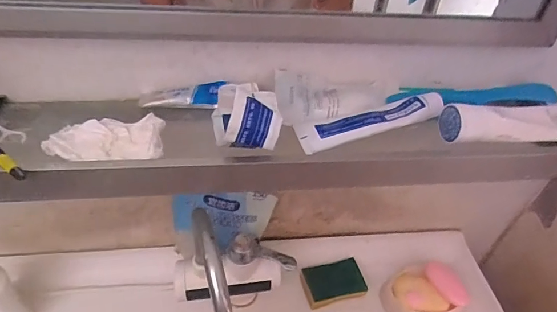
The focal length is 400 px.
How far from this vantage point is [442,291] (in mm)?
630

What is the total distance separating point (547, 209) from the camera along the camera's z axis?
0.645 metres

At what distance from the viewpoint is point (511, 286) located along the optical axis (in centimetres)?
72.6

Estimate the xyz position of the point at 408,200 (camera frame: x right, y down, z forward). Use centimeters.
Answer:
(22.1, 7.5, 68.1)

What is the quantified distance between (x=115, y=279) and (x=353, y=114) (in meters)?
0.491

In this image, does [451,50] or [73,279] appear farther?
[73,279]

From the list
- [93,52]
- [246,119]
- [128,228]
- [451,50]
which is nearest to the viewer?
[246,119]

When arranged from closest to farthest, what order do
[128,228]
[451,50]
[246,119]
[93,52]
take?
[246,119] < [93,52] < [451,50] < [128,228]

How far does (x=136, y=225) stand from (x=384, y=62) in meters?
0.436

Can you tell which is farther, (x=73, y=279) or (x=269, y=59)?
(x=73, y=279)

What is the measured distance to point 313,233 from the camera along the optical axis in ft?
2.250

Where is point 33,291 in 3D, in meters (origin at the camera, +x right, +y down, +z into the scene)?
(-0.384, 0.212, 0.630)

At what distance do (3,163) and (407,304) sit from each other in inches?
22.14

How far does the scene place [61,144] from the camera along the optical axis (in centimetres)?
38.1

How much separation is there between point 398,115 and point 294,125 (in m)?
0.111

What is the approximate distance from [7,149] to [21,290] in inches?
13.68

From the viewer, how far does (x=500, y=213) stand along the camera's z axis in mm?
759

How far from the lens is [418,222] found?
2.370 feet

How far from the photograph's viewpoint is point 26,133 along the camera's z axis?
0.407 meters

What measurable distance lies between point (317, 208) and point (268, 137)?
0.315 metres

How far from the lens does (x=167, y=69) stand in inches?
17.45

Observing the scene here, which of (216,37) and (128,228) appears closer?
(216,37)

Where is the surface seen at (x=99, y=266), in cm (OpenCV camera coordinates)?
(-30.6, 18.8, 68.5)
